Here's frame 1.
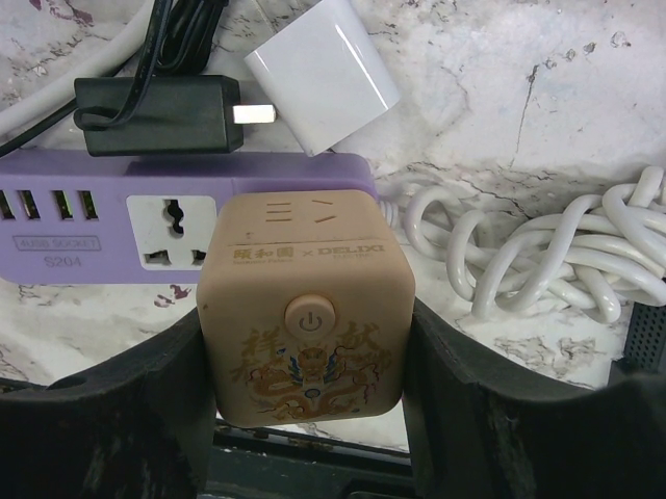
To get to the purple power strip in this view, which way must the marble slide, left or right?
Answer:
left
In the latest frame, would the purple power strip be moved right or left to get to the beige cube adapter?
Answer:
right
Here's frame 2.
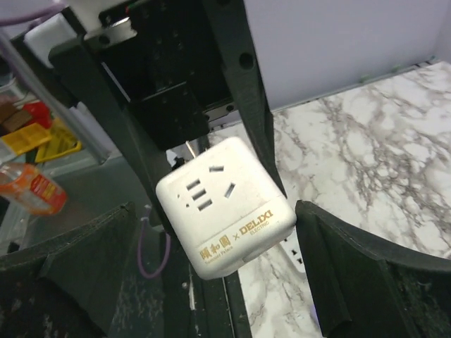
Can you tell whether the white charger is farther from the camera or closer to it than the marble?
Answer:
closer
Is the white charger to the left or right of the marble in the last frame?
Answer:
left
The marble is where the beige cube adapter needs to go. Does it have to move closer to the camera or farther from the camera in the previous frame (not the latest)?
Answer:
farther
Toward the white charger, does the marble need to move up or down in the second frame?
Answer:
down
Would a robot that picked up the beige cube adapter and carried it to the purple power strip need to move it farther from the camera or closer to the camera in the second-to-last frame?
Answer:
farther
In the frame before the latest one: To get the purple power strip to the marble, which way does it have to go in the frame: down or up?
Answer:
up
